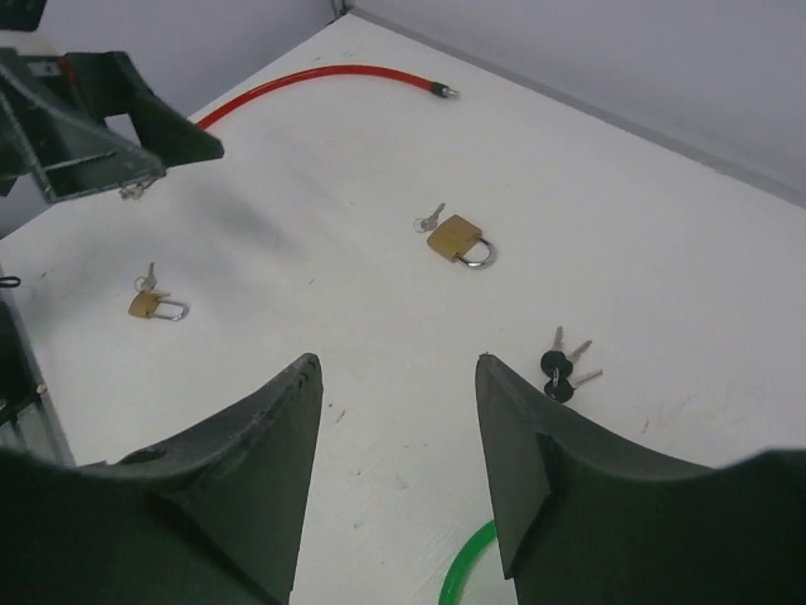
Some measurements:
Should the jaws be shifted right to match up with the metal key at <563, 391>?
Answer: yes
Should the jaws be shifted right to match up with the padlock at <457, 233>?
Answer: yes
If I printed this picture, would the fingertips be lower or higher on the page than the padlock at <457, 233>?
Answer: lower
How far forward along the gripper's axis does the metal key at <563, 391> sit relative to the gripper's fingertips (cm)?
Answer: approx. 13 centimeters
